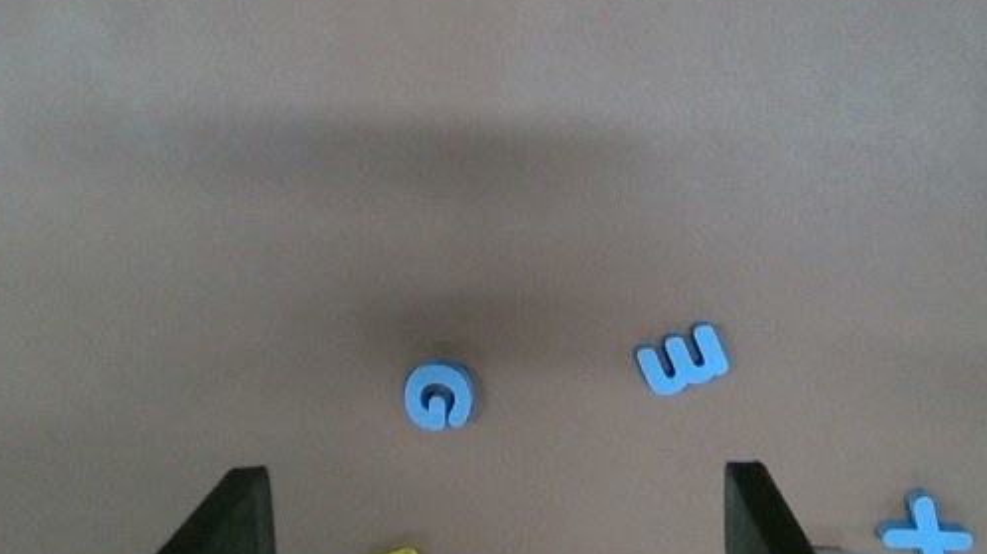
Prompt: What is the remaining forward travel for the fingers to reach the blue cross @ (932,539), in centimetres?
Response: Approx. 16.2 centimetres.

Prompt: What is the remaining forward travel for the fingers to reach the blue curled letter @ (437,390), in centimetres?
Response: Approx. 19.4 centimetres.

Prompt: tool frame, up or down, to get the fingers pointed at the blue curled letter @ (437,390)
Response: It's down in the gripper's frame.

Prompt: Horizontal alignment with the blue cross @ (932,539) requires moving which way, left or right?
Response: Looks like right.

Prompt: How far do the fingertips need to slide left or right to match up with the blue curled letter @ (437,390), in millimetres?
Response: Maybe 40 millimetres to the left.

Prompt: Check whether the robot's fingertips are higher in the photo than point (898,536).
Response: Yes.

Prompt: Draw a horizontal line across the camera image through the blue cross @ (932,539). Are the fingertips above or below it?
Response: In the camera image, the fingertips are above the blue cross @ (932,539).

